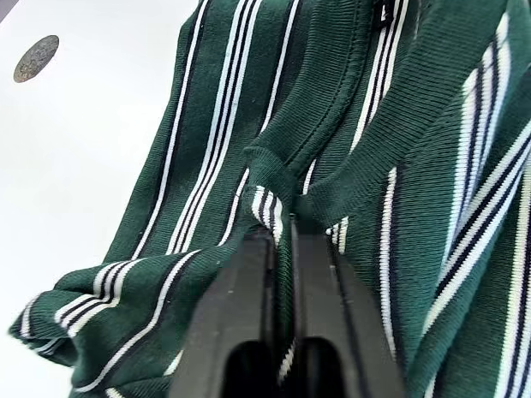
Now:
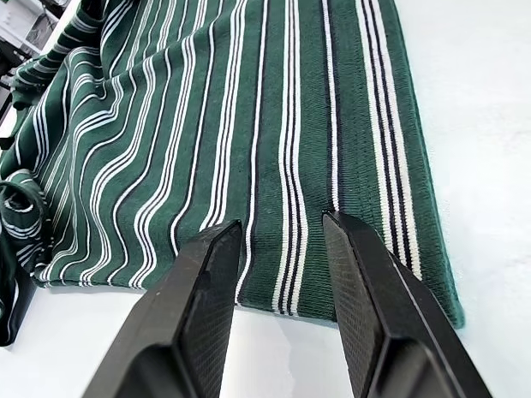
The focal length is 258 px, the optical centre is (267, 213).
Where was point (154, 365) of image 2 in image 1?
on the gripper
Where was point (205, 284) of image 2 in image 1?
on the gripper
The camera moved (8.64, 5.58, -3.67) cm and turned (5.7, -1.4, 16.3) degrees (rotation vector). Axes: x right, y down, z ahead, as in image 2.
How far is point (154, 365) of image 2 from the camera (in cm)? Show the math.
Same point in image 1: it moves with the camera, so can't triangulate
Depth by eye ≈ 5.3 cm
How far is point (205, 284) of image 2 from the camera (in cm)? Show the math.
Same point in image 1: it moves with the camera, so can't triangulate
Depth by eye ≈ 6.3 cm
